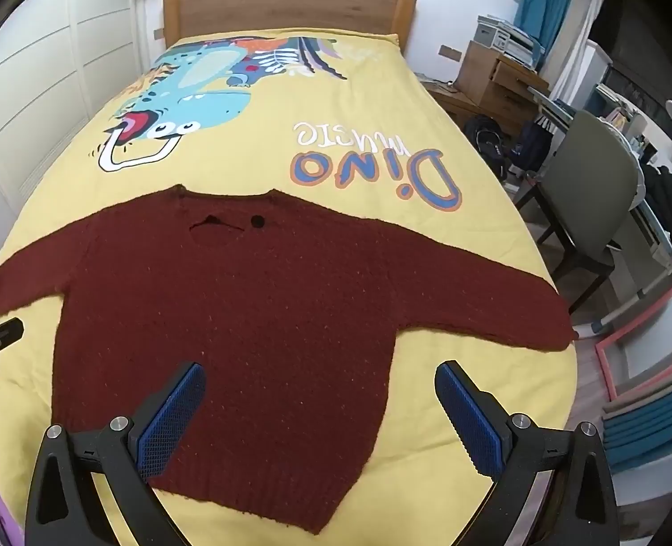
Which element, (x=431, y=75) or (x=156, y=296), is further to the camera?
(x=431, y=75)

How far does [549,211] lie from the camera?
858mm

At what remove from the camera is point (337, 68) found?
3.147ft

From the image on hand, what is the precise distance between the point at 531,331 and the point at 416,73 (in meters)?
1.870

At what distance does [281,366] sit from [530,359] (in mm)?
392

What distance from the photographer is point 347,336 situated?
0.331 metres

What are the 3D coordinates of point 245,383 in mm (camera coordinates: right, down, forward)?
(-103, 126, 283)

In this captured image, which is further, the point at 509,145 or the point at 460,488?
the point at 509,145

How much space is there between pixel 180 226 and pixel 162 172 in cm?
19.2

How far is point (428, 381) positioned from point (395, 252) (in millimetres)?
191

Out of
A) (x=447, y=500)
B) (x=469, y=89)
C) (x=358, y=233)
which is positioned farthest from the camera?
(x=469, y=89)

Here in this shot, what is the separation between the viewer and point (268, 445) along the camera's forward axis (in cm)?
25.1

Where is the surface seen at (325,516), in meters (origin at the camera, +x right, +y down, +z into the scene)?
(-0.007, 0.264, 0.210)

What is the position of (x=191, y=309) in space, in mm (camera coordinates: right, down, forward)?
(-186, 46, 318)

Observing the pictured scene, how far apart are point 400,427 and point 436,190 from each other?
45.4 centimetres

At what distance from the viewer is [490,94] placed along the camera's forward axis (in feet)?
4.188

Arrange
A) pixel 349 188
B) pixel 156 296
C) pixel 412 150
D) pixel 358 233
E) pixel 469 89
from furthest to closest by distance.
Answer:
pixel 469 89 → pixel 412 150 → pixel 349 188 → pixel 358 233 → pixel 156 296

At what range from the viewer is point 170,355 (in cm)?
28.2

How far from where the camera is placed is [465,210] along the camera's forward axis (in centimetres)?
51.6

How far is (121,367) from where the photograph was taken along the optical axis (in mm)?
259

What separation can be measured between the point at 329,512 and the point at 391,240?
37.8 centimetres

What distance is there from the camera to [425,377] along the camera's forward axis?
322 mm
